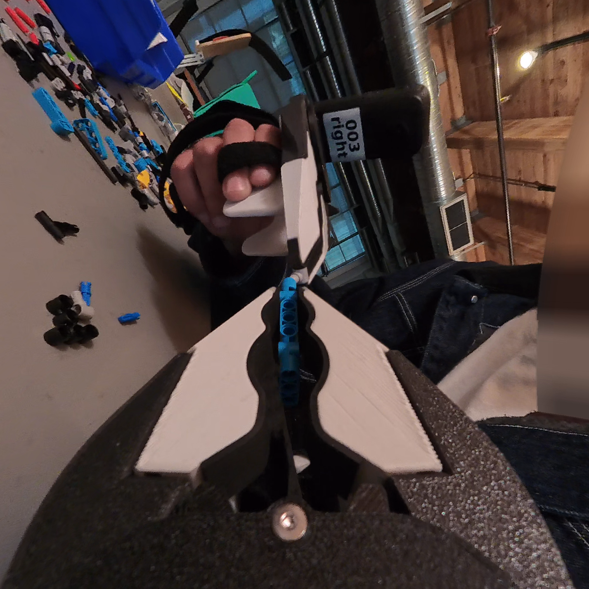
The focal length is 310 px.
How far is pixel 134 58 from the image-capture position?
39.5 centimetres

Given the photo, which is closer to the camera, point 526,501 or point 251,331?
point 526,501

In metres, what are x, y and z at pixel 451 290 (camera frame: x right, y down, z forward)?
(0.191, -0.002, 0.384)

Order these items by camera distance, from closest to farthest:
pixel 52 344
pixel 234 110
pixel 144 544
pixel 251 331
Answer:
pixel 144 544 < pixel 251 331 < pixel 52 344 < pixel 234 110

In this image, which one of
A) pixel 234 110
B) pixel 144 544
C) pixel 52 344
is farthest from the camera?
pixel 234 110

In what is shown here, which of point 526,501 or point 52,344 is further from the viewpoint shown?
point 52,344

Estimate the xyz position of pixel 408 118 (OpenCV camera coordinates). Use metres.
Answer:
(0.081, -0.124, 0.235)

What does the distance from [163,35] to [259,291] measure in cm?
48.6

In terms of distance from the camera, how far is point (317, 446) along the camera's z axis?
0.070 metres

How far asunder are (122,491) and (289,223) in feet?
0.436

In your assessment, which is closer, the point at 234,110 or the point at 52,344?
the point at 52,344

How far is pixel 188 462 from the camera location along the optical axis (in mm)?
62

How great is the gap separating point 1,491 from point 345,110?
28.2 centimetres

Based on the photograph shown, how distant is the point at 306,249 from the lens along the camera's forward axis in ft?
0.532

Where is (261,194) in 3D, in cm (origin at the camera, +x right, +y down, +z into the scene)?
(-2.0, -5.9, 19.5)

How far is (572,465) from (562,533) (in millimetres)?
47

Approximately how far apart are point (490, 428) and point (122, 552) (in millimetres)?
301

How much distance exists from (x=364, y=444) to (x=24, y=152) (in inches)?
9.70

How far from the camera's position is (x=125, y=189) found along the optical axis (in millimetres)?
304

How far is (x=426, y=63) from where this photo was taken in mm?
3205

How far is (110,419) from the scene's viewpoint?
7.2cm

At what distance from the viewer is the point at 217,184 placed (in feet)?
0.748

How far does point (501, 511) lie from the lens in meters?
0.054
